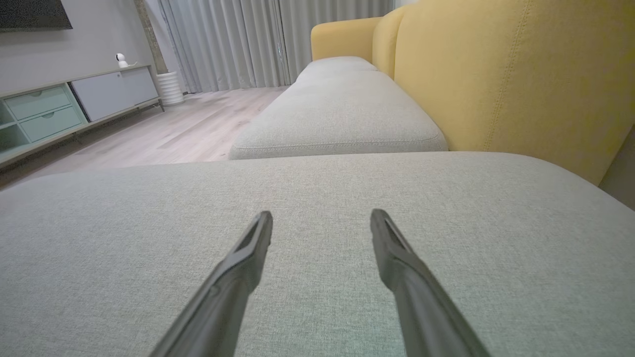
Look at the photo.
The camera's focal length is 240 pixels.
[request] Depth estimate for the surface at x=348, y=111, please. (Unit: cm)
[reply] approx. 66.5cm
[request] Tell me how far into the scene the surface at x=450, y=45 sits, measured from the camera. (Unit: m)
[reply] approx. 0.623m
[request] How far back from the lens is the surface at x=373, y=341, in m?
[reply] approx. 0.158m
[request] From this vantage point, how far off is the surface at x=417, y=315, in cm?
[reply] approx. 6.4cm
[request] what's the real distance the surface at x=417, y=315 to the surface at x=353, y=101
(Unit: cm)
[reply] approx. 75.6cm
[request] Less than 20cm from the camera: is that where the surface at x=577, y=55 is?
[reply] no
